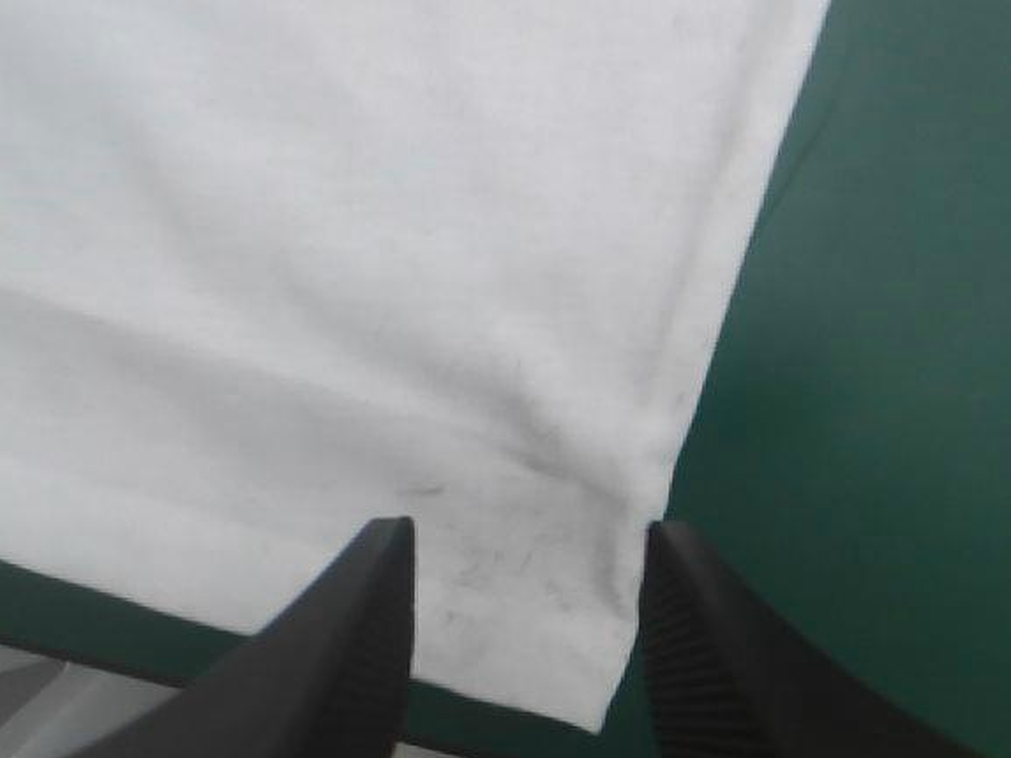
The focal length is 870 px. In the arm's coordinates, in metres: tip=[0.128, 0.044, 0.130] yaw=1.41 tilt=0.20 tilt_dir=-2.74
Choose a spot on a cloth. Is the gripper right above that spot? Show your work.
Cloth: pixel (330, 249)
Where the gripper would land: (555, 456)
Error right in the picture: about -0.046 m
Error up in the picture: about 0.041 m
Picture right, in the arm's axes = (cos(yaw), sin(yaw)) = (cos(1.41), sin(1.41)) = (0.160, 0.987)
Picture up, in the arm's axes = (-sin(yaw), cos(yaw)) = (-0.987, 0.160)
Move = error right * picture right + error up * picture up = -0.046 * (0.160, 0.987) + 0.041 * (-0.987, 0.160) = (-0.048, -0.039) m
Goal = tip + move = (0.128, 0.044) + (-0.048, -0.039) = (0.080, 0.005) m
Distance to move = sqrt((-0.048)^2 + (-0.039)^2) = 0.062 m
Lined up (within 0.02 m)? 0.062 >= 0.02, so no
